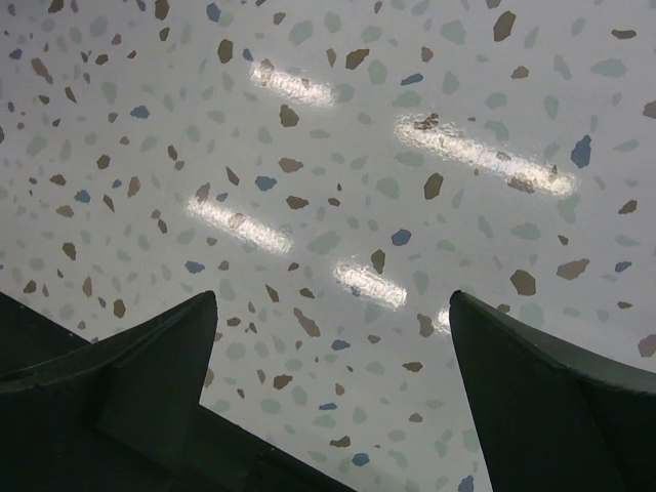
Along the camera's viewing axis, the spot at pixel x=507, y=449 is 10 cm out.
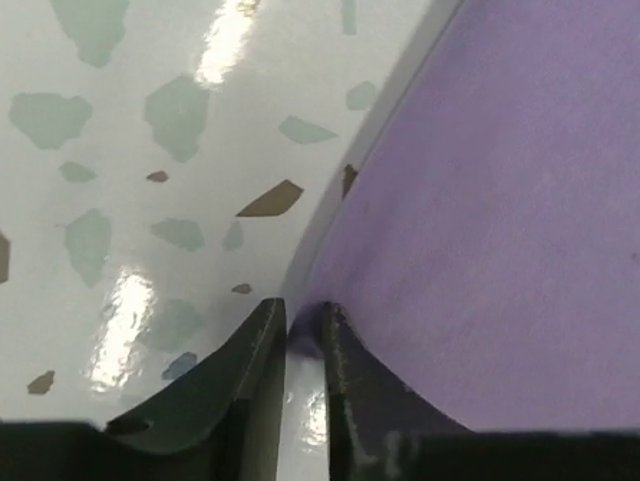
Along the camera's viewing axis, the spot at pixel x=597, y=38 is 16 cm out.
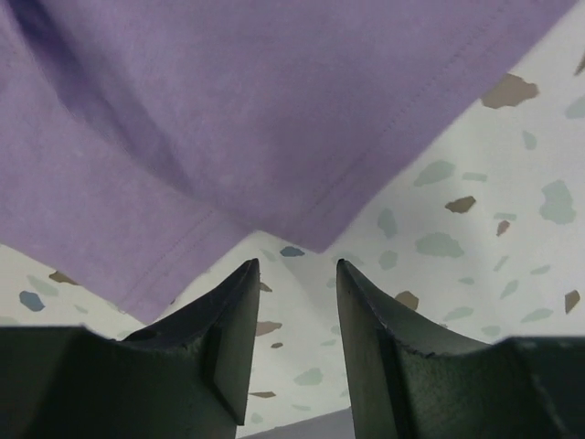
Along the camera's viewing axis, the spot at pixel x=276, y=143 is 14 cm out.
